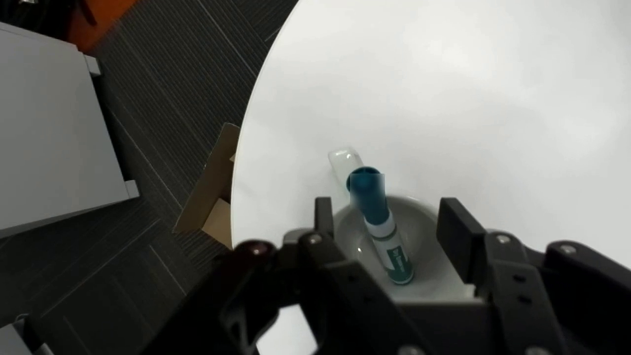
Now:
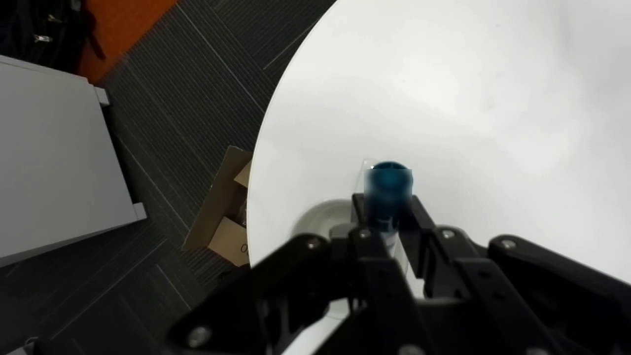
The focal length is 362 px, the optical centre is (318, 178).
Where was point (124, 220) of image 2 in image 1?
[116, 197]
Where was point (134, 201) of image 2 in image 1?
[126, 178]
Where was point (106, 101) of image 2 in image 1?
[97, 71]
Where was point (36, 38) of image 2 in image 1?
[21, 0]
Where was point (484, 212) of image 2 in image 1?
[518, 209]
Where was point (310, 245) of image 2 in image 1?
on the gripper
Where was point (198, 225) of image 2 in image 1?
[191, 206]
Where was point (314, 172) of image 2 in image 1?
[312, 154]
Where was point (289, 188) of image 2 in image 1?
[281, 171]
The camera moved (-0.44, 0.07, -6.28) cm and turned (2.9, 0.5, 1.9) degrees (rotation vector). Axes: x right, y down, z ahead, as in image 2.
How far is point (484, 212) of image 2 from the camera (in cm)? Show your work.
In image 1: (518, 209)
Lens distortion: small
With the camera's turn undone = (518, 209) rotated by (-2.9, -0.5, -1.9) degrees = (516, 221)
Parallax in x = 516 - 484 = 32 px
Pixels from centre = 516 - 318 = 198 px
Depth = (focal length * move right - pixels from centre * move ahead) / parallax = (362 * (-0.44) - 198 * (-6.28)) / 32 = (-159.28 - (-1243.44)) / 32 = 1084.16 / 32 = 33.9 cm
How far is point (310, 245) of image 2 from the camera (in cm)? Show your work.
In image 1: it moves with the camera, so can't triangulate
Depth by eye ≈ 11.7 cm
